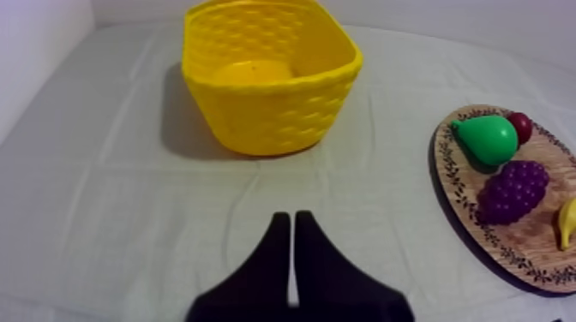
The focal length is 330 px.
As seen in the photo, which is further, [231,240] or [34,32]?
[34,32]

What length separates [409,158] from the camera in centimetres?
40.1

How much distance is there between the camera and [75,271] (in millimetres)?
267

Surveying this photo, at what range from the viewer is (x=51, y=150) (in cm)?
37.2

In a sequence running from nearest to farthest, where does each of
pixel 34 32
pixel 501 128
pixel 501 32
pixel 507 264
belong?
pixel 507 264 < pixel 501 128 < pixel 34 32 < pixel 501 32

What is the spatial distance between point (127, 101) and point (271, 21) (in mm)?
244

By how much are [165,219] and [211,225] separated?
4.9 cm

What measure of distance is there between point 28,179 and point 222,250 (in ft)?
0.94

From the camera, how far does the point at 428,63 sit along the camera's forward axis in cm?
57.6

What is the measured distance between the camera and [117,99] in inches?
17.66

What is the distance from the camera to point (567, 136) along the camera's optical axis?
0.47 meters

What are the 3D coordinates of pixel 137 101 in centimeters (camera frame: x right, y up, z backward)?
(-22.1, 9.2, -44.8)

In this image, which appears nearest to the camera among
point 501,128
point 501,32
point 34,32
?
point 501,128

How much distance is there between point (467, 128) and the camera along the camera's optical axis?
397 millimetres

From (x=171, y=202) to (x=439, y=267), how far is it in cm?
28.5

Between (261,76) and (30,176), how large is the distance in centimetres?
36.2

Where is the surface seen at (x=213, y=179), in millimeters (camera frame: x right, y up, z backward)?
(-82, -17, -359)

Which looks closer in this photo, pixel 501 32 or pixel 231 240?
pixel 231 240

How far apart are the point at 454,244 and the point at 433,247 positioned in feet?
0.09

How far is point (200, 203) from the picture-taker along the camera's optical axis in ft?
1.10

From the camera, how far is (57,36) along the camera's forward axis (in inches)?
19.38

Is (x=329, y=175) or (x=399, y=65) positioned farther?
(x=399, y=65)

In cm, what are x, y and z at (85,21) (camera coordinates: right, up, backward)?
(-44.2, 31.0, -57.6)
